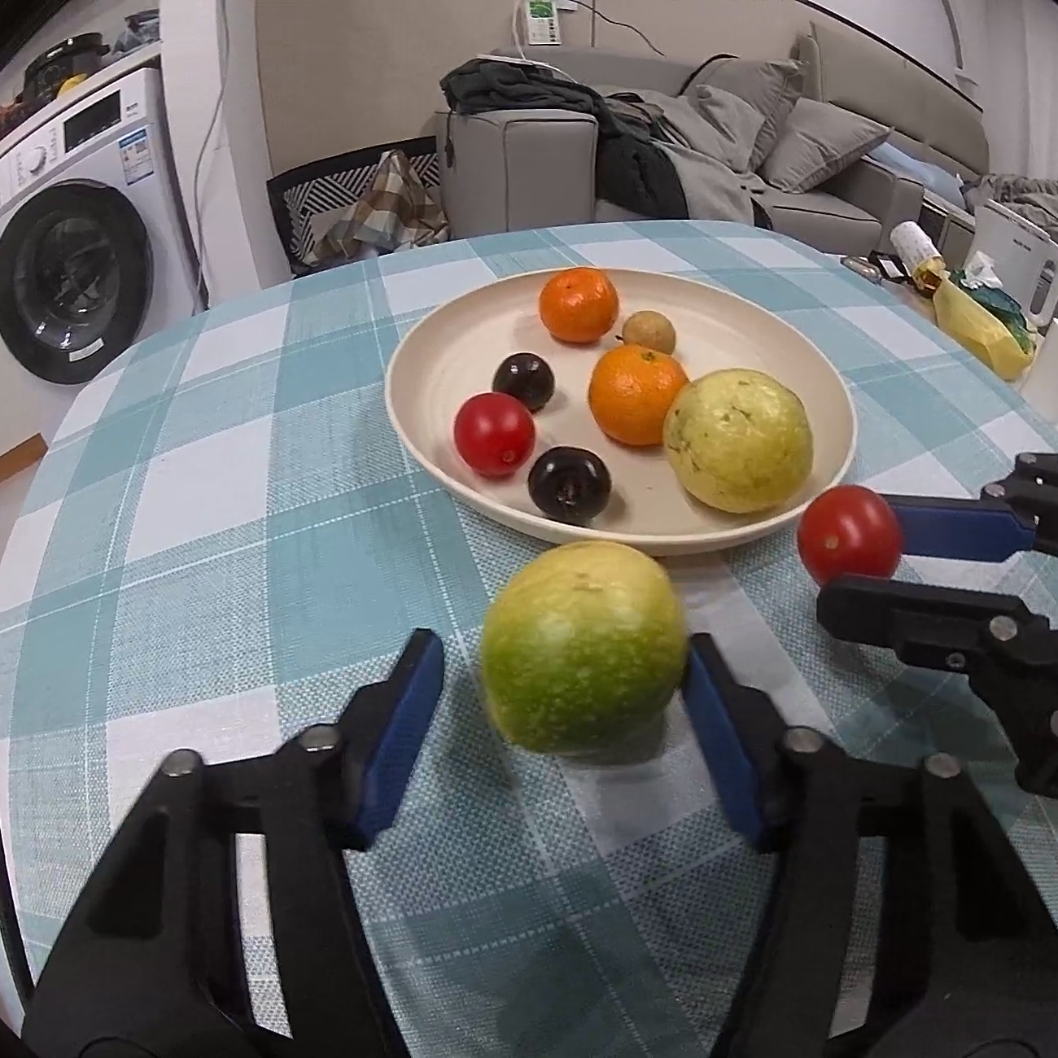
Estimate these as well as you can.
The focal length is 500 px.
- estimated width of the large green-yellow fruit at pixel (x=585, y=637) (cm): 4.3
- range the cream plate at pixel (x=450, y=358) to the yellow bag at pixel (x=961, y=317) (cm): 63.4
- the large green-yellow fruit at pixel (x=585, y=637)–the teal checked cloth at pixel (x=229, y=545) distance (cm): 15.0
